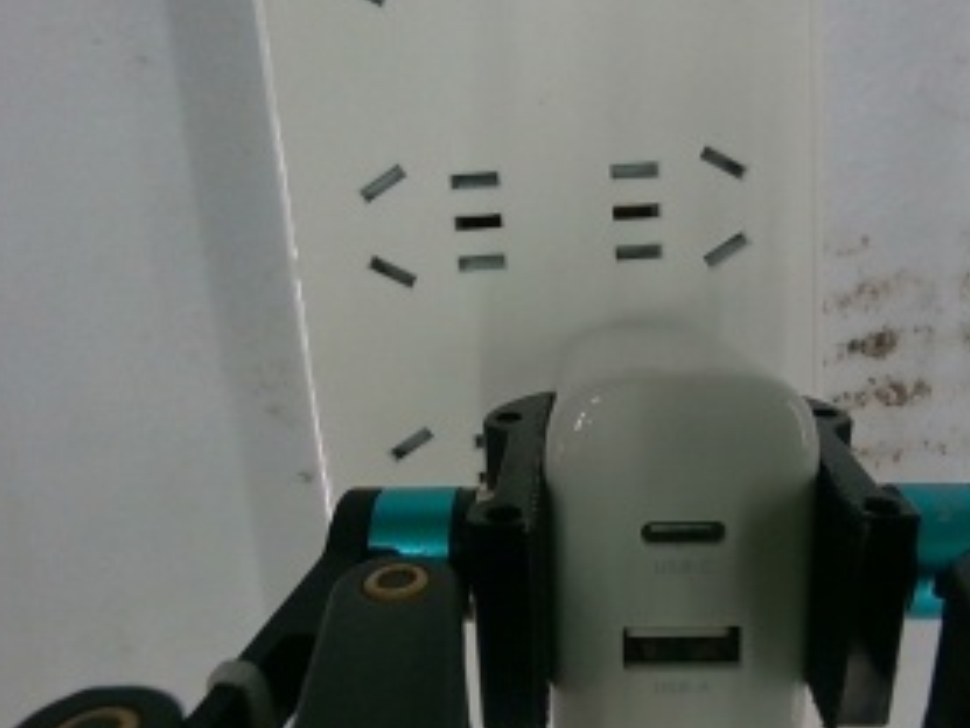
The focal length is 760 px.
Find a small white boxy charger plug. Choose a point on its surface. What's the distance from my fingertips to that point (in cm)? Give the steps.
Where the fingertips would meet: pixel (640, 456), depth ≈ 11.2 cm
Small white boxy charger plug: pixel (681, 439), depth ≈ 8.2 cm
Ahead = object depth - fingertip depth = 8.2 - 11.2 = -3.0 cm
Right of the fingertips ≈ 0.2 cm
Down from the fingertips ≈ -0.4 cm
Total distance = sqrt(ahead^2 + right^2 + down^2) = sqrt((-3.0)^2 + 0.2^2 + (-0.4)^2) = 3.0 cm
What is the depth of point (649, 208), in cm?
12.2
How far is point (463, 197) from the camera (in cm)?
11.9
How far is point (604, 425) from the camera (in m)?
0.081
